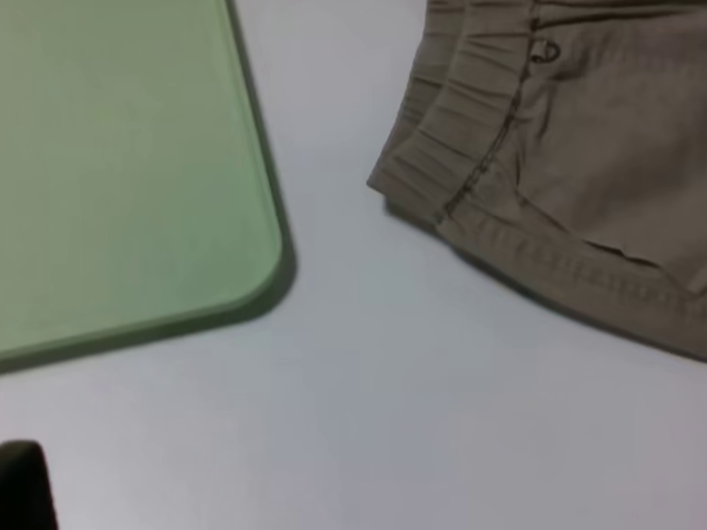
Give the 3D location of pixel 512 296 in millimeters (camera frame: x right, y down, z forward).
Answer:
(79, 16, 414)

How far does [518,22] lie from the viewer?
1.506ft

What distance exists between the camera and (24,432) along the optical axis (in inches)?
14.98

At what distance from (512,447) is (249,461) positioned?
0.385 feet

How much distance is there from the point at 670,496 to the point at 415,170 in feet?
0.63

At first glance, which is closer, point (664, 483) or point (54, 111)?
point (664, 483)

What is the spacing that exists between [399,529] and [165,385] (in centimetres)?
12.6

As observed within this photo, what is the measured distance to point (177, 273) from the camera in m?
0.42

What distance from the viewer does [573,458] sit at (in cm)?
37.0

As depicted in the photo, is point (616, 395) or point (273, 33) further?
point (273, 33)

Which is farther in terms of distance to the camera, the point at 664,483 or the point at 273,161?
the point at 273,161

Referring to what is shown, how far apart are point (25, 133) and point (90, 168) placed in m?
0.04

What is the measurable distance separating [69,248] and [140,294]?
0.05 metres

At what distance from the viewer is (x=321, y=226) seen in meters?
0.44

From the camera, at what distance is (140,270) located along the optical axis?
16.54 inches

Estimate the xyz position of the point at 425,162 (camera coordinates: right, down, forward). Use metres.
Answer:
(0.036, -0.052, 0.424)

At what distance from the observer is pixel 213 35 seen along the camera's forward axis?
0.50 m

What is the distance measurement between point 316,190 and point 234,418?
0.438ft

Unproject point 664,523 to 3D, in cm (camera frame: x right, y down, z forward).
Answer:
(13.2, 11.0, 35.4)

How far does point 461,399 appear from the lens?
38.5 centimetres

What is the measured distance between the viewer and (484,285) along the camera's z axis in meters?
0.42
